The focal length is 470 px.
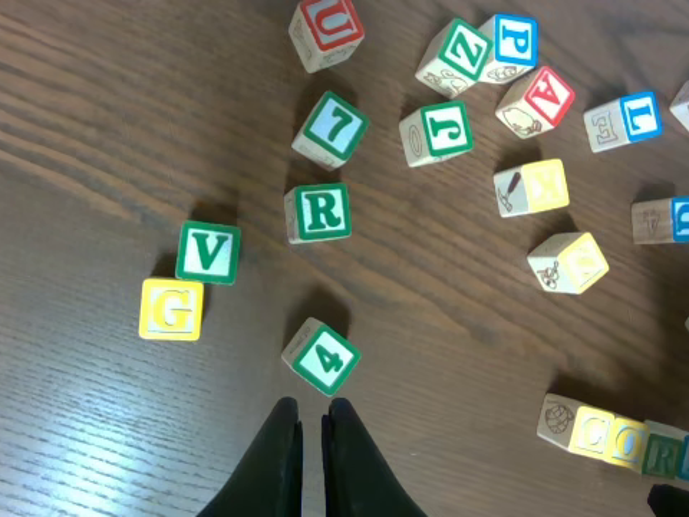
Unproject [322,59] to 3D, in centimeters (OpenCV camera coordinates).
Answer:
(-1.4, -11.6, 27.0)

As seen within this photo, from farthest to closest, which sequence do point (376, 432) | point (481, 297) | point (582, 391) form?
1. point (582, 391)
2. point (481, 297)
3. point (376, 432)

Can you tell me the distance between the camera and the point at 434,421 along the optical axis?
31.0 cm

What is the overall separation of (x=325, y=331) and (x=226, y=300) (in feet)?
0.203

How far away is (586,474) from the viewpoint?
34.6cm

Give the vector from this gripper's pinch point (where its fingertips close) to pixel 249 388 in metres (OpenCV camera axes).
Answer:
(-0.049, 0.043, 0.178)

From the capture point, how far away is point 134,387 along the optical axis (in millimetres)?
253

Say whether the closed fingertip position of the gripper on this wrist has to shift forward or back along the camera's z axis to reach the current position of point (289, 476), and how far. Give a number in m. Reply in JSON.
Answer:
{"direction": "back", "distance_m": 0.021}

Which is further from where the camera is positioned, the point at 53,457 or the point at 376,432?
the point at 376,432

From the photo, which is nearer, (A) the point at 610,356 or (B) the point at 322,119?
(B) the point at 322,119

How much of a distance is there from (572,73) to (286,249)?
243 mm

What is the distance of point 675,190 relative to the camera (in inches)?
14.68

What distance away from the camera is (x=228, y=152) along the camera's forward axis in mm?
270

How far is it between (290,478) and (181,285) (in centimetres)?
17.4

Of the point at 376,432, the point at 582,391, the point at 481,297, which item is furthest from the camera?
the point at 582,391

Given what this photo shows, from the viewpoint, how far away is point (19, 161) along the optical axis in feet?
0.774

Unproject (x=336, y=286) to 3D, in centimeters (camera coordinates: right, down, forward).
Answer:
(-0.6, 1.7, 29.0)

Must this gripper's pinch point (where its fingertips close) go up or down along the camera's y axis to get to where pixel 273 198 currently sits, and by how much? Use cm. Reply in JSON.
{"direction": "up", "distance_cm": 7.0}

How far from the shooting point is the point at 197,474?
0.263 meters

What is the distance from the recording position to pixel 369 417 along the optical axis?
296 millimetres

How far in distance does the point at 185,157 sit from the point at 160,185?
22 mm

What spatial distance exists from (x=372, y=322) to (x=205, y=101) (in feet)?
0.549

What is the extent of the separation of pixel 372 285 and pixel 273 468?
23.5 cm

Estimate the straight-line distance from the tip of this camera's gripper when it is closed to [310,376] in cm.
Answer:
16.2

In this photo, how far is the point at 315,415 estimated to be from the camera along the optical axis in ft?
0.936

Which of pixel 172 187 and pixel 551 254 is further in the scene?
pixel 551 254

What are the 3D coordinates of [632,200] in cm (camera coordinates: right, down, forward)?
(21.2, -4.3, 36.0)
